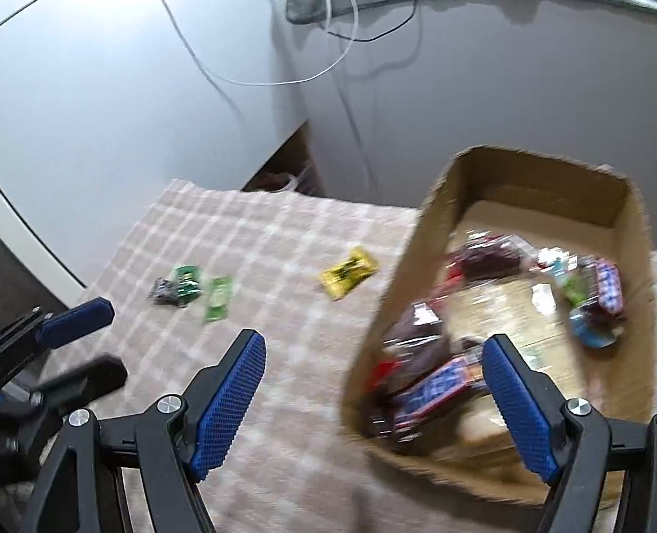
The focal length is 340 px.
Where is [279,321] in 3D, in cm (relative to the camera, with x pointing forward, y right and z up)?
(28.8, -4.3, -4.7)

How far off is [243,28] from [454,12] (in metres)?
0.392

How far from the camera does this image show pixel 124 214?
451mm

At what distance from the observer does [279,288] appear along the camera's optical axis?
31.0 centimetres

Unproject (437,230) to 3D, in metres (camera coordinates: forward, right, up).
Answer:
(0.256, 0.085, 0.028)

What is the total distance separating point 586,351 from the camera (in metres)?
0.187

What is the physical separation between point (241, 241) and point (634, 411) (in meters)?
0.375

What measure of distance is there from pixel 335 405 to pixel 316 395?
1.7cm

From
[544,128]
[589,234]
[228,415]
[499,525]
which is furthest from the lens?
[544,128]

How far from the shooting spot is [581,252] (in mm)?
233

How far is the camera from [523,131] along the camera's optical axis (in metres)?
0.531

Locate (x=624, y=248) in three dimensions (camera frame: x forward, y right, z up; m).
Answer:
(0.199, 0.237, 0.011)

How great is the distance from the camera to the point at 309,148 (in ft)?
2.811

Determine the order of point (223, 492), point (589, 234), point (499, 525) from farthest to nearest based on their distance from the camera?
point (589, 234)
point (223, 492)
point (499, 525)

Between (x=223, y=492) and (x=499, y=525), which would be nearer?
(x=499, y=525)

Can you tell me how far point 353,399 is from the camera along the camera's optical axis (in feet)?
0.589

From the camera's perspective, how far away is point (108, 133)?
1.275 ft

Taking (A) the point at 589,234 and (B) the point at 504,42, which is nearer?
(A) the point at 589,234

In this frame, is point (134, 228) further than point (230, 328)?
Yes

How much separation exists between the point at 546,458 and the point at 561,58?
0.606 metres

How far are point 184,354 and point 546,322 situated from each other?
0.295 metres

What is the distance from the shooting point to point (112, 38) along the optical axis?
1.085 ft

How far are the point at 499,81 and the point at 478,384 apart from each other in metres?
0.556
